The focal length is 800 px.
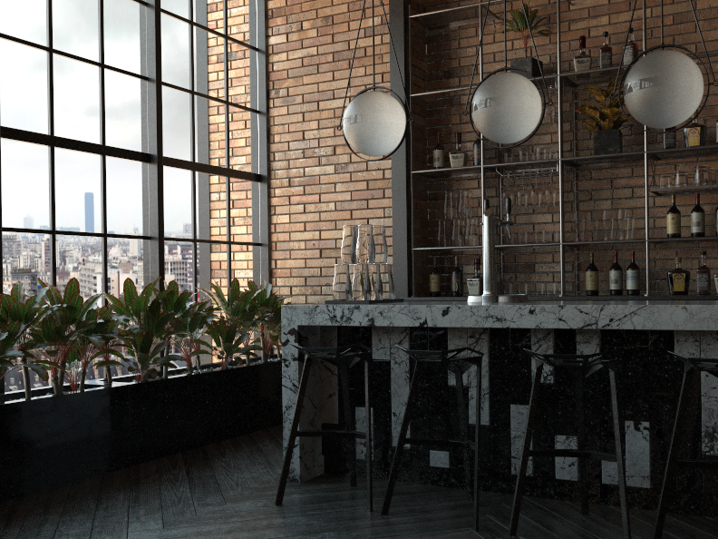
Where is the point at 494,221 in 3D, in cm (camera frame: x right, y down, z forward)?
(67, -24, 395)

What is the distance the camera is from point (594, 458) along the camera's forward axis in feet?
10.8

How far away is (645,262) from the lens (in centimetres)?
546

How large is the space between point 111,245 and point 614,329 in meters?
3.25

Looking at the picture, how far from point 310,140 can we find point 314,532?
12.3 feet

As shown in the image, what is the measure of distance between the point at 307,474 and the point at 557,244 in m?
2.39

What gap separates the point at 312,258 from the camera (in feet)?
20.9

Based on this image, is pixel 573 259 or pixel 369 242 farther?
pixel 573 259

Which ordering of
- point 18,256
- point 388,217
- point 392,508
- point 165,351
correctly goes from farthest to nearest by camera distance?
point 388,217 → point 165,351 → point 18,256 → point 392,508

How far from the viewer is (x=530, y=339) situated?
3.68 m

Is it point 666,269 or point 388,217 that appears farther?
point 388,217

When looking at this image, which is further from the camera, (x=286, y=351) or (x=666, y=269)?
(x=666, y=269)

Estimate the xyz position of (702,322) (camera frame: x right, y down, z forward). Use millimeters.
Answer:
(1356, 209, 3115)

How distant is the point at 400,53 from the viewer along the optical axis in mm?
5972

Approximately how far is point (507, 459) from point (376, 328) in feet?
3.01

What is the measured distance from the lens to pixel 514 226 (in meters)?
5.94

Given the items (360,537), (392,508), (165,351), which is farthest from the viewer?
(165,351)

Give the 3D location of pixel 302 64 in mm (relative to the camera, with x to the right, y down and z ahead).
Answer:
(-445, -1618, 6426)

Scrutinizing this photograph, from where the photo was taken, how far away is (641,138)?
5.49 meters

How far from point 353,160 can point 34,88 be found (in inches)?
91.3

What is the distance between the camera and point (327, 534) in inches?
127

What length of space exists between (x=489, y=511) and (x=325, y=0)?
14.2 feet

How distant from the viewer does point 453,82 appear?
6194 mm
